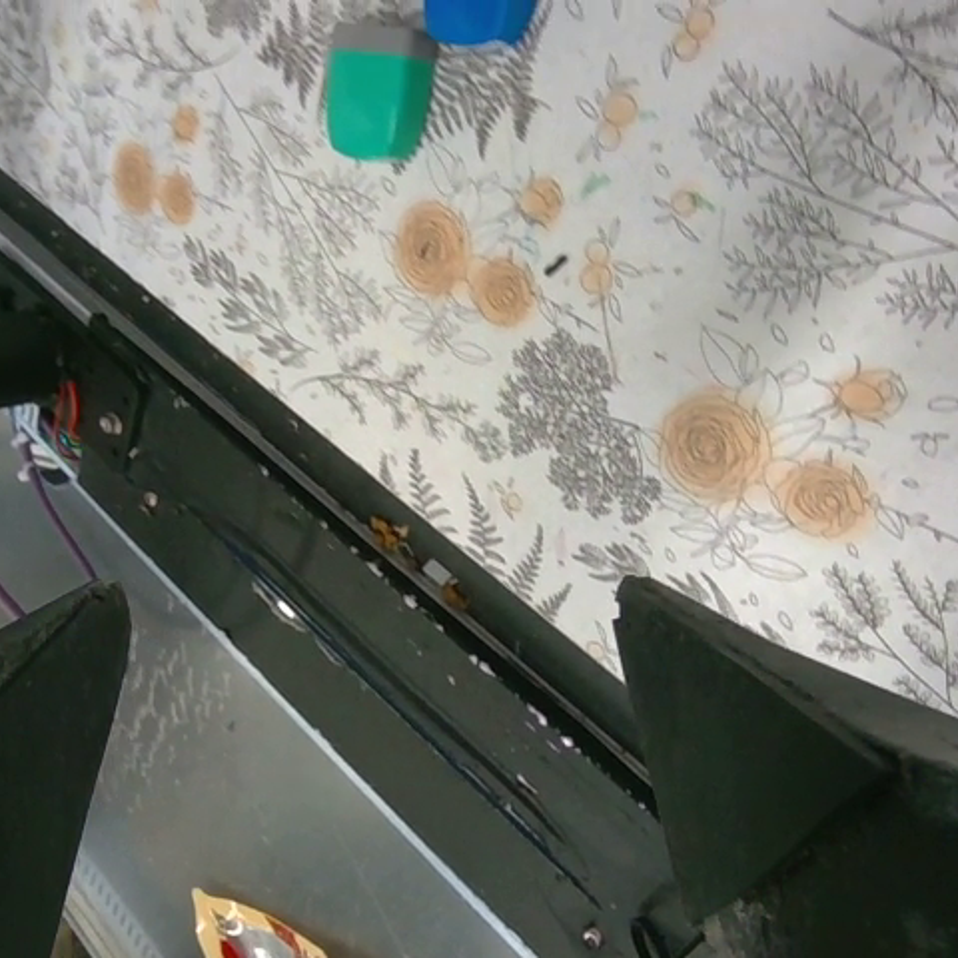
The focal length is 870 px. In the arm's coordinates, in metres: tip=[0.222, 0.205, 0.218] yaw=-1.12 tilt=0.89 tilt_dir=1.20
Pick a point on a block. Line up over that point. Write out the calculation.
Block: at (382, 60)
Spot straight below the gripper: (762, 413)
Offset right in the picture ≈ -0.154 m
Offset up in the picture ≈ 0.130 m
Picture right, in the arm's axes = (cos(yaw), sin(yaw)) = (cos(-1.12), sin(-1.12)) = (0.436, -0.900)
Picture up, in the arm's axes = (-sin(yaw), cos(yaw)) = (0.900, 0.436)
Move = offset right × picture right + offset up × picture up = -0.154 × (0.436, -0.900) + 0.130 × (0.900, 0.436) = (0.050, 0.195) m
New position = tip + move = (0.222, 0.205) + (0.050, 0.195) = (0.272, 0.400) m
Length of the move = √(0.050² + 0.195²) = 0.201 m
Lined up before moving (within 0.02 m)? 0.201 ≥ 0.02, so no
